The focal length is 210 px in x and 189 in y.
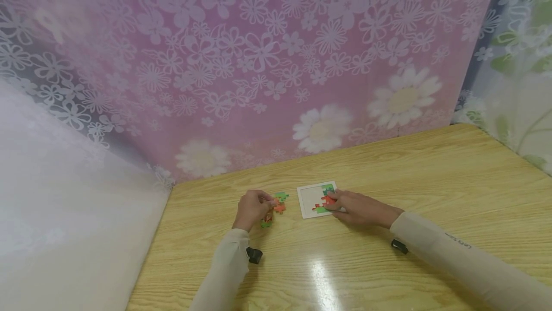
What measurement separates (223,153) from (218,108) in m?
0.183

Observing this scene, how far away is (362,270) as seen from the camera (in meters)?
0.415

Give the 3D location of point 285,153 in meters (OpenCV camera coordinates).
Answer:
(0.051, -0.008, 0.681)

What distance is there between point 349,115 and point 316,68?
187 mm

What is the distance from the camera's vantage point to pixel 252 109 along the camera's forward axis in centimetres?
54.5

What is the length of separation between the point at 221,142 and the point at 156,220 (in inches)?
13.26

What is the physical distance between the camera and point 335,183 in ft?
1.909

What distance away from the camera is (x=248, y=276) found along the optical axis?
1.533ft

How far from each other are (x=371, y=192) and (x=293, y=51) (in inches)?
16.69

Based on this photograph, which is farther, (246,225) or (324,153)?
(324,153)

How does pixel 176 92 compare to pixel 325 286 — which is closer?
pixel 325 286

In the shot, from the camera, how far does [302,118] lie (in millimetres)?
582

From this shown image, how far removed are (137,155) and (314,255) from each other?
22.61 inches

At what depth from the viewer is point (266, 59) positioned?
0.453 metres

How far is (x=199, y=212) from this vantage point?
64.1cm

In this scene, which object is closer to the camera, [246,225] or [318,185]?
[246,225]

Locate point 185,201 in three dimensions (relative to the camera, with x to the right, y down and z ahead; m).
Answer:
(-0.284, 0.170, 0.689)

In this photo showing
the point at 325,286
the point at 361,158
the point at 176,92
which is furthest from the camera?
the point at 361,158

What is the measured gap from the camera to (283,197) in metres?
0.593

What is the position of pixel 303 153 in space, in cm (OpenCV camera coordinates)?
(11.1, -0.7, 68.6)

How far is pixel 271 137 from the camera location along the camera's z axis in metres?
0.627

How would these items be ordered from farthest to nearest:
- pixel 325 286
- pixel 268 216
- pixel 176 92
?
pixel 268 216
pixel 176 92
pixel 325 286

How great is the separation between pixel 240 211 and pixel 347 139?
0.404 meters
